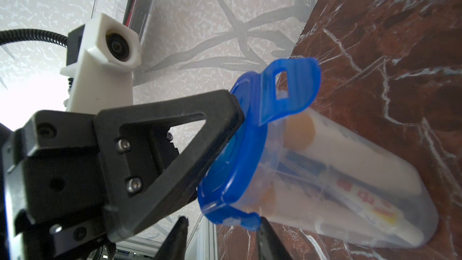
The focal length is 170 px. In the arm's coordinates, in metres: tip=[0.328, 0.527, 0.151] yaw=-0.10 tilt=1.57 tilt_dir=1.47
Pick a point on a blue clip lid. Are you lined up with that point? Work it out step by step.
Blue clip lid: pixel (246, 156)
Going straight down, the gripper lands at: (221, 223)
Offset right in the picture ≈ 0.041 m
Offset up in the picture ≈ 0.003 m
Picture right, in the arm's axes = (cos(yaw), sin(yaw)) = (cos(-0.10), sin(-0.10)) = (0.995, -0.100)
Picture up, in the arm's axes = (-sin(yaw), cos(yaw)) = (0.100, 0.995)
Move = offset right × picture right + offset up × picture up = 0.041 × (0.995, -0.100) + 0.003 × (0.100, 0.995) = (0.041, -0.001) m
Target = tip + move = (0.328, 0.527) + (0.041, -0.001) = (0.369, 0.526) m
Distance to move = √(0.041² + (-0.001)²) = 0.041 m
Lined up (within 0.02 m)? 0.041 ≥ 0.02, so no
